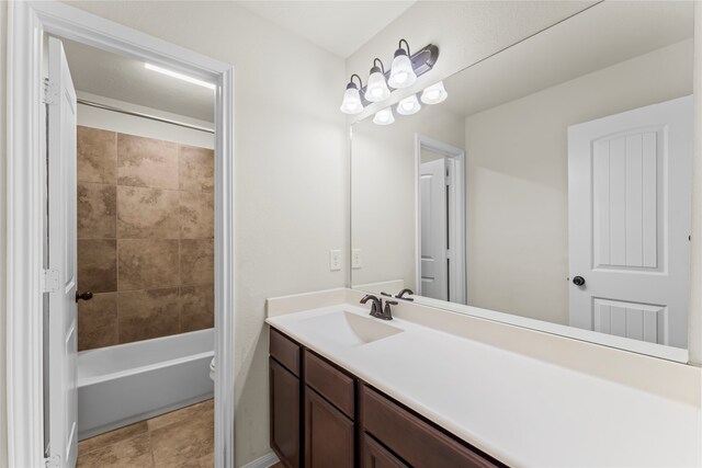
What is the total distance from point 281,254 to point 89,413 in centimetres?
162

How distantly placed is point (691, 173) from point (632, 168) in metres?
0.12

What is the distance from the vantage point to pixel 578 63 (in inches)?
38.9

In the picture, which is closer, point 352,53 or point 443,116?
point 443,116

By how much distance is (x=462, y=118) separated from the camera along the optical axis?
1314 millimetres

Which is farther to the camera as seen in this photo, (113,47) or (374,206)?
(374,206)

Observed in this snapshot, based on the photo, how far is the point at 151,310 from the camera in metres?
2.66

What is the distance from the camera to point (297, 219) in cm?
173

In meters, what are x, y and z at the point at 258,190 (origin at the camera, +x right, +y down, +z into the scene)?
(-0.51, -0.24, 1.58)

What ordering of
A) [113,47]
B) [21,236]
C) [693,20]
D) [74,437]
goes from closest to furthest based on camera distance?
1. [693,20]
2. [21,236]
3. [113,47]
4. [74,437]

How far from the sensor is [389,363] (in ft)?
3.27

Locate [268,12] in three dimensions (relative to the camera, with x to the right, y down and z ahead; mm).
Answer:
(-445, -1189, 1555)

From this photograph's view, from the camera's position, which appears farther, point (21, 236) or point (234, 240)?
point (234, 240)

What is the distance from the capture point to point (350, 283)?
1918 mm

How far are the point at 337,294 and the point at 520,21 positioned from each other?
5.29 feet

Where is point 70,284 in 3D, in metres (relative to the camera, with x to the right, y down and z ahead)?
(-1.40, 0.25, 1.45)

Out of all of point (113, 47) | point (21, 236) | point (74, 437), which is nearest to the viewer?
point (21, 236)

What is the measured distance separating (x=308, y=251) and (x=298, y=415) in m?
0.85

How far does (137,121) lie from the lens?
8.54 feet

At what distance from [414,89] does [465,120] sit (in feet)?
1.27

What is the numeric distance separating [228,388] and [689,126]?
2012 mm

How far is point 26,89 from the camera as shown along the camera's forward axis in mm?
1045

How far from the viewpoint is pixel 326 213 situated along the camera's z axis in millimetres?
1852
